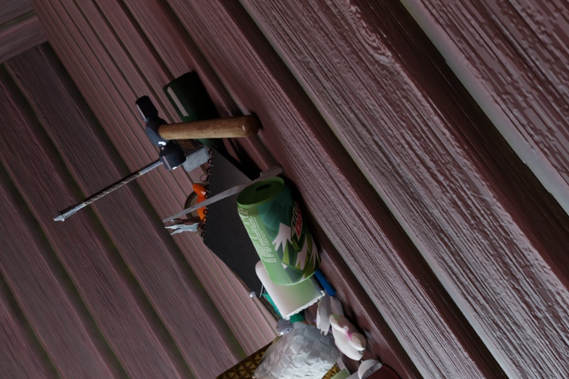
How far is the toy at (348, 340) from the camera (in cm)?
108.9
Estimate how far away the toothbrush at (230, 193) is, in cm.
95.5
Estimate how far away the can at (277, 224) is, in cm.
100.5
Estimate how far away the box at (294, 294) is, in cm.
110.3
